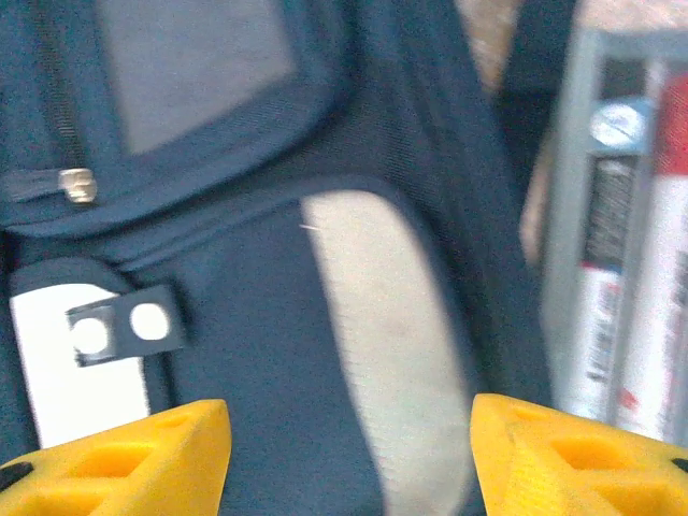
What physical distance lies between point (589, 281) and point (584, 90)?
0.247 ft

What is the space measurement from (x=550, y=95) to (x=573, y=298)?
0.082 meters

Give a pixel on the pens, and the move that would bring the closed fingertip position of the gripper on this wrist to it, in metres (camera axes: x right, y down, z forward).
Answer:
[610, 226], offset (0.098, -0.047, 0.062)

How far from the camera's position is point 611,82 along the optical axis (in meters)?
0.161

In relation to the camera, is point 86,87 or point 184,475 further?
point 86,87

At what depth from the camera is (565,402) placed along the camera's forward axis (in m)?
0.157

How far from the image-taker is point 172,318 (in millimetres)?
166

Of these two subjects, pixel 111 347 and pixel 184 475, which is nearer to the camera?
pixel 184 475

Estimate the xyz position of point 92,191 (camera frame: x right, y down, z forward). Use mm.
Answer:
(-111, -29, 182)

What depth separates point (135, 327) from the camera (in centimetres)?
17.0

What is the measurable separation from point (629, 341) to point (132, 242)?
200mm

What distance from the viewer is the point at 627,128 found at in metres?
0.156

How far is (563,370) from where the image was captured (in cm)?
15.7

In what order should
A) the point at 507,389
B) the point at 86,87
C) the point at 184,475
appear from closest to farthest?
the point at 184,475 → the point at 507,389 → the point at 86,87

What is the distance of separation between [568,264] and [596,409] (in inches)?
2.13

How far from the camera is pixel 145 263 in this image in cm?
17.5

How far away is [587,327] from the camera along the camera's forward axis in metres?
0.156

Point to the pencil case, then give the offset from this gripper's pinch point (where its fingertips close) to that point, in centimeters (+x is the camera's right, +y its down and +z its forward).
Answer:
[564,161], offset (8.5, -7.3, 7.1)

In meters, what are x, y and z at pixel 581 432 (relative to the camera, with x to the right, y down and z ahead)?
(0.041, 0.030, 0.072)
